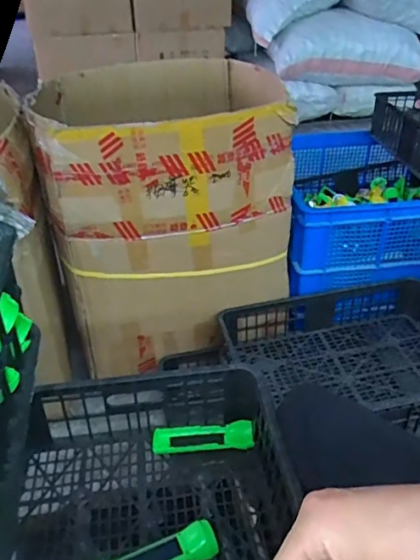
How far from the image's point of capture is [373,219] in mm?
1289

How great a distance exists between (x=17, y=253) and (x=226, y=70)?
881 millimetres

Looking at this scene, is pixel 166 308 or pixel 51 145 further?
pixel 166 308

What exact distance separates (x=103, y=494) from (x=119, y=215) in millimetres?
592

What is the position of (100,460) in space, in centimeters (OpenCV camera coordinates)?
(-18.2, 30.0, 80.4)

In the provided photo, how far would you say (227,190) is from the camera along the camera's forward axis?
1109 mm

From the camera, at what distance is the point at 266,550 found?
67.9 cm

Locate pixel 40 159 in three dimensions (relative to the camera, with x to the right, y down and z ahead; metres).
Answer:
(-0.413, -0.295, 1.171)

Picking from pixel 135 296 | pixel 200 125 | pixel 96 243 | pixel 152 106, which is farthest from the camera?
pixel 152 106

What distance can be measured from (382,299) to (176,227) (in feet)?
2.319

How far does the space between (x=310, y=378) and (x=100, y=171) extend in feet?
2.508

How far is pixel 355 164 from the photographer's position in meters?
1.832

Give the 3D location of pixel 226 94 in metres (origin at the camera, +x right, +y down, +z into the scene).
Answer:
(0.053, -0.613, 1.586)

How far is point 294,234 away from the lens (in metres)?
1.336

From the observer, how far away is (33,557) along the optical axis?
673 mm

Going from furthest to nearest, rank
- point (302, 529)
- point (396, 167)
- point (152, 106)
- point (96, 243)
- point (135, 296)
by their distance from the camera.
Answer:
point (396, 167)
point (152, 106)
point (135, 296)
point (96, 243)
point (302, 529)

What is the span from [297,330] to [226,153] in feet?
2.042

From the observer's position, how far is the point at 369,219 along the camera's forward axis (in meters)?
1.288

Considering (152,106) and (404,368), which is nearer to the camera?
(404,368)

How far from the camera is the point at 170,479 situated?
773 mm

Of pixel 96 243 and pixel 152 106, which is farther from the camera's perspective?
pixel 152 106

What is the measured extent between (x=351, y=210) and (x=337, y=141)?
2.083 ft

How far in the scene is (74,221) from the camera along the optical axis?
3.646ft
